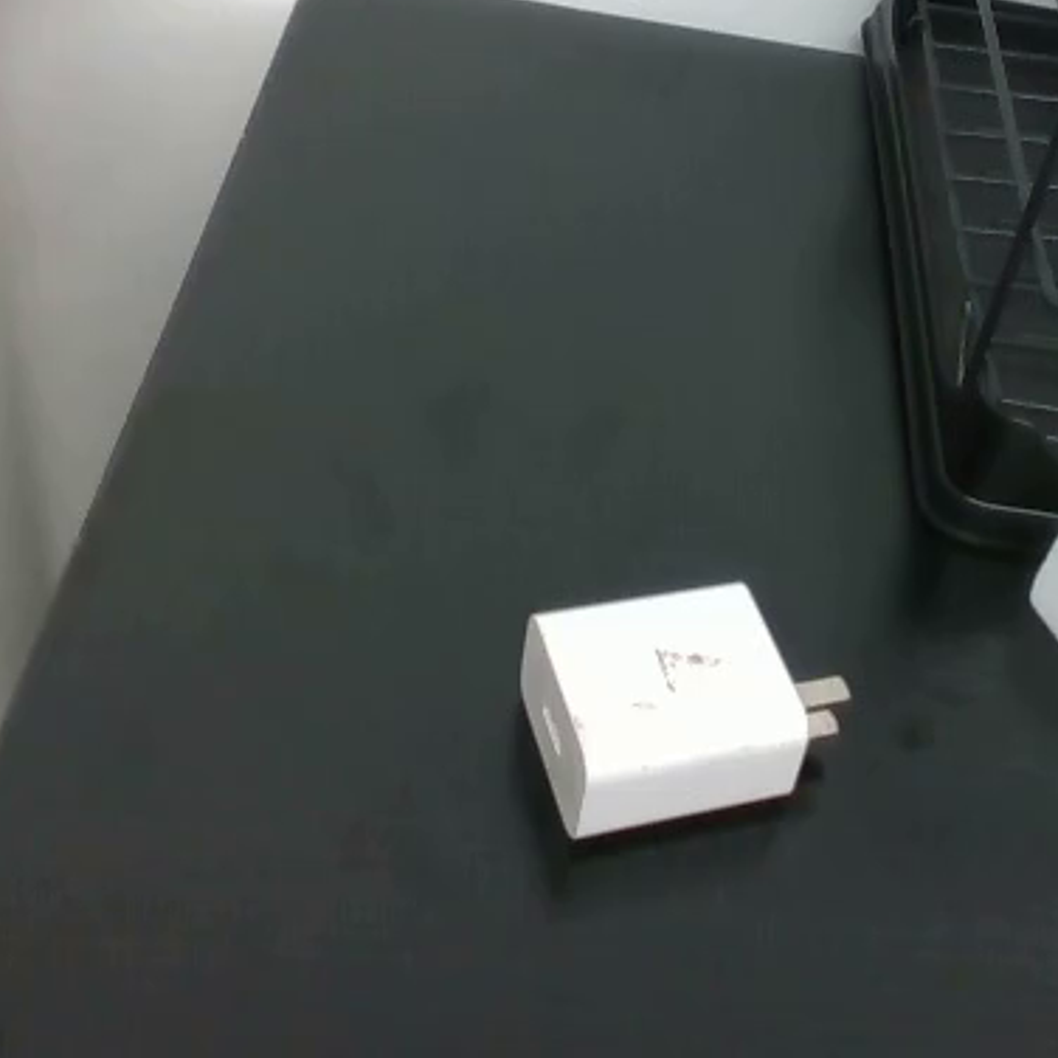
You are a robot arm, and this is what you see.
A grasp on the white plug adapter at (671,713) requires a jaw opening of about 5.9 cm.
By my estimate, the white plug adapter at (671,713) is 36.7 cm from the camera.
